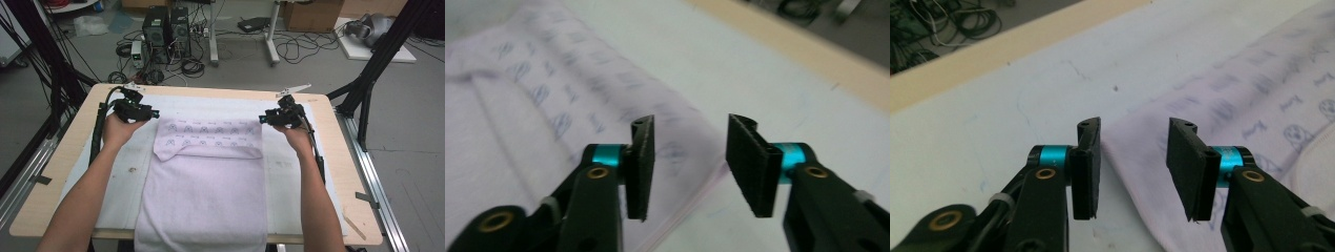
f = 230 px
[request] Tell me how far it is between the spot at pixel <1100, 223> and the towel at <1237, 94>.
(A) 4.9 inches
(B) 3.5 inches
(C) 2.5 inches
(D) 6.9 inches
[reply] (D)
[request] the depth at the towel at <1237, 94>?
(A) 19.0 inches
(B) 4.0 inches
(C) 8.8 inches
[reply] (C)
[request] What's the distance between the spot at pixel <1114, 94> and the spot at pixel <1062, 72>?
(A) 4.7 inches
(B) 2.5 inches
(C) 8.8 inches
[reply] (B)
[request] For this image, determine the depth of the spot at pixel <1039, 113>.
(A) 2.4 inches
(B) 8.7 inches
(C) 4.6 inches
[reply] (B)
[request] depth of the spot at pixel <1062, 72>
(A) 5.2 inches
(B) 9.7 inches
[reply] (B)
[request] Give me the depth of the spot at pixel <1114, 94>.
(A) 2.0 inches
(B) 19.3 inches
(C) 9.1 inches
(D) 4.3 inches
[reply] (C)
